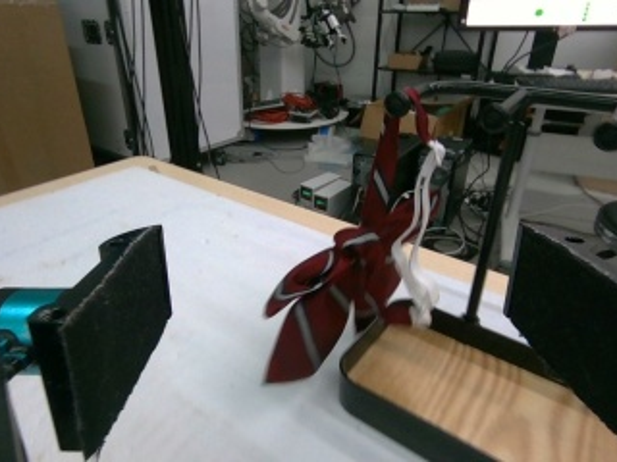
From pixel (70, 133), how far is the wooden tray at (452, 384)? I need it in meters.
1.99 m
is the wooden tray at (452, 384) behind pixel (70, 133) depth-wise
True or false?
false
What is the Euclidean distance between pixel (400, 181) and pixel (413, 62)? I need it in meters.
1.59 m
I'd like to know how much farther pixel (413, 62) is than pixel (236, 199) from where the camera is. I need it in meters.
2.26 m
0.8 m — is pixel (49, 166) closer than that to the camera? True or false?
false
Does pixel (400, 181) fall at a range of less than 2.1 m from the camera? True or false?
true
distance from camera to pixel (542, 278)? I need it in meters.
0.09 m
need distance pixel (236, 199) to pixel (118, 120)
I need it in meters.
1.86 m
